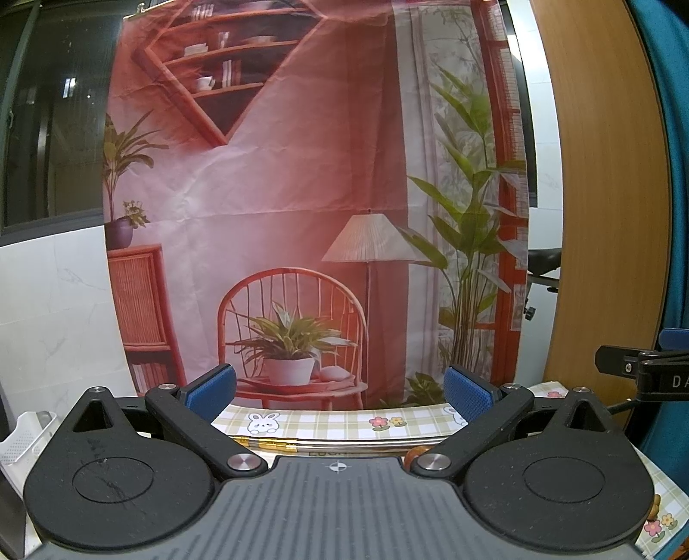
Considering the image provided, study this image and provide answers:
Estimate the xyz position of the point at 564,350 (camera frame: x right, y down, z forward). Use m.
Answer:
(0.616, 0.162, 0.707)

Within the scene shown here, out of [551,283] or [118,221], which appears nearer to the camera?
[118,221]

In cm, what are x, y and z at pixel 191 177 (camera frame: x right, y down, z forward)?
(-38.5, -29.9, 74.8)

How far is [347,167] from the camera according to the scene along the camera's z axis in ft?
2.510

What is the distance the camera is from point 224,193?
764mm

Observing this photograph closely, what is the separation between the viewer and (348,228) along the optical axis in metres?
0.801

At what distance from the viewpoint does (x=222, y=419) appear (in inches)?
26.94

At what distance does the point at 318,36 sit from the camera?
0.665 meters

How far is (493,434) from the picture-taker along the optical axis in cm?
6.8

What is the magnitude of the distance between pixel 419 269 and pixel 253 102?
24.56 inches

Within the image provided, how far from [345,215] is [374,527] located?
78.4 centimetres

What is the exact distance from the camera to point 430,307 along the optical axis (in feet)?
2.833

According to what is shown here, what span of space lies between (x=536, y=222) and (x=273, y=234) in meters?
1.096

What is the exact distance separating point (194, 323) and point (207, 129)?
1.740ft

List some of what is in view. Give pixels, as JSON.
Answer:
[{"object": "brown fruit", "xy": [415, 454]}]

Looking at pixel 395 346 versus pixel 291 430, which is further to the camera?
pixel 395 346

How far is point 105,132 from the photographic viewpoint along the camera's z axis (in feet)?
2.270

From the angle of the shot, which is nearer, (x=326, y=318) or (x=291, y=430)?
(x=291, y=430)
